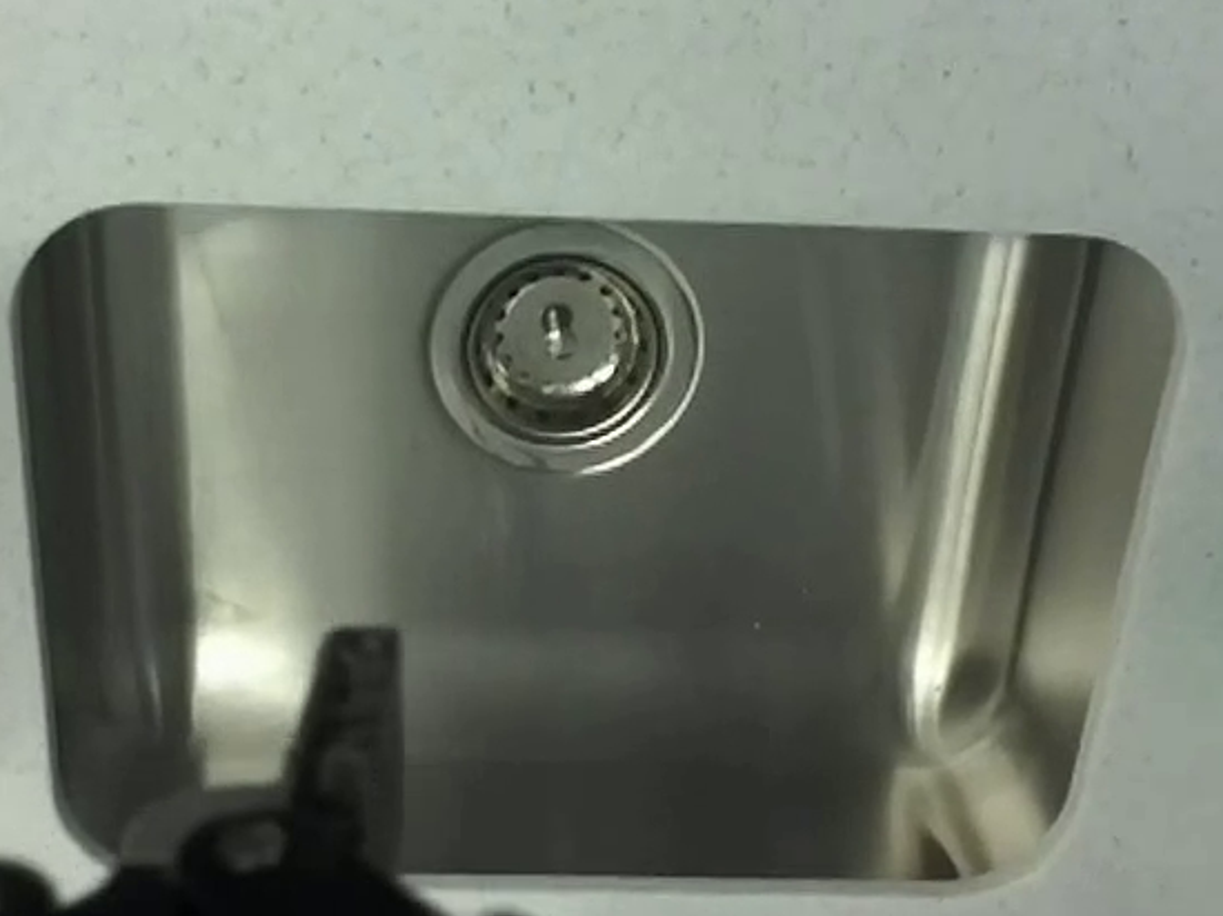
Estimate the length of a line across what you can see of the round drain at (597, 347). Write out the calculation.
True span ≈ 11.5 cm
Endpoints: (430, 347), (697, 347)
Apparent span = 697 − 430 = 267 px
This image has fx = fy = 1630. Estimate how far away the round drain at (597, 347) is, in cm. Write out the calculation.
Distance = focal length × true span / apparent span = 1630 × 11.5 / 267 = 70.2 cm
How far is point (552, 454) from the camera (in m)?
0.724
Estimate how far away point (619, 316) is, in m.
0.703
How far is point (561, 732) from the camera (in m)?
0.758
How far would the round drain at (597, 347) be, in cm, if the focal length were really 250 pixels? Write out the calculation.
Distance = focal length × true span / apparent span = 250 × 11.5 / 267 = 10.8 cm
